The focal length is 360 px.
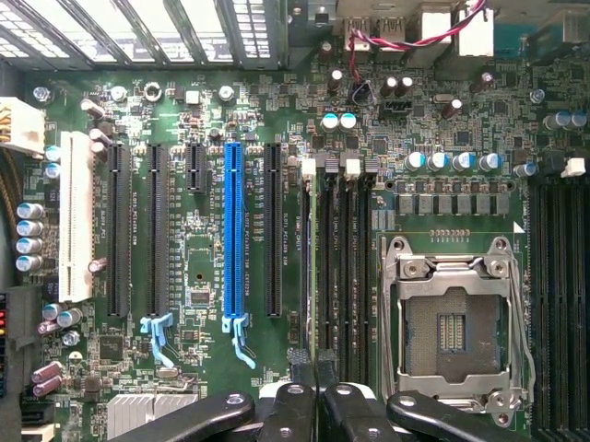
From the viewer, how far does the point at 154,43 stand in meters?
0.174

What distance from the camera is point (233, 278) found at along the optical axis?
0.190 m

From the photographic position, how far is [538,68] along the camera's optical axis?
202 millimetres

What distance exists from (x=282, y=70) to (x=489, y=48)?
0.342 ft

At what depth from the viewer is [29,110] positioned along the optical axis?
18.5 cm

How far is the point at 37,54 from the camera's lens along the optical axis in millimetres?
182

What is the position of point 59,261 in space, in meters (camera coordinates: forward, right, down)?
(0.195, -0.128, 0.020)

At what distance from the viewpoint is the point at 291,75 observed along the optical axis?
0.200 m

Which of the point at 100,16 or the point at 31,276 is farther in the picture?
the point at 31,276

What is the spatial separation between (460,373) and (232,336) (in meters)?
0.124

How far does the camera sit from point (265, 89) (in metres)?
0.200

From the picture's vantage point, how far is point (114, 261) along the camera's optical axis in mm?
189

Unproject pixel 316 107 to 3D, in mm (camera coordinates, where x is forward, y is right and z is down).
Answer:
(200, 12, -65)

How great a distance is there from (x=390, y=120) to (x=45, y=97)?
189 millimetres

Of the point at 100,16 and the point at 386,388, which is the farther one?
the point at 386,388

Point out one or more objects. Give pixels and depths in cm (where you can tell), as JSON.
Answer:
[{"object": "ram", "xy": [313, 267]}, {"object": "empty CPU socket", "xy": [453, 322], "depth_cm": 19.5}, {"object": "bright blue slot strip", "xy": [235, 231], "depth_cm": 19.0}]

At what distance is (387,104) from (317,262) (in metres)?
0.093
